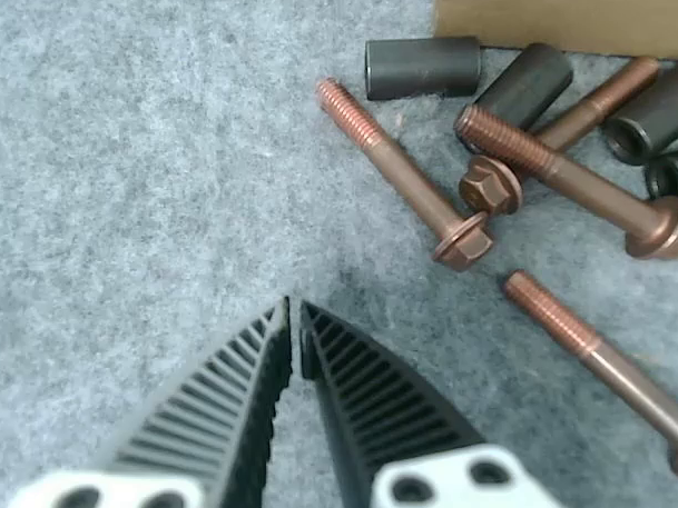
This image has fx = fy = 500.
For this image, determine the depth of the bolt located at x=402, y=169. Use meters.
0.150 meters
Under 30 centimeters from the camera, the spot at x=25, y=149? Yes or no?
Yes
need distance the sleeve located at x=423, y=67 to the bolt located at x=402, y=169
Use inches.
1.2 inches
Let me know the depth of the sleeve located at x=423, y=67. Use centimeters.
15.1 centimeters
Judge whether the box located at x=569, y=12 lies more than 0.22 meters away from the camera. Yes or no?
No
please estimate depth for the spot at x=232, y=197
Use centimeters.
16.4 centimeters
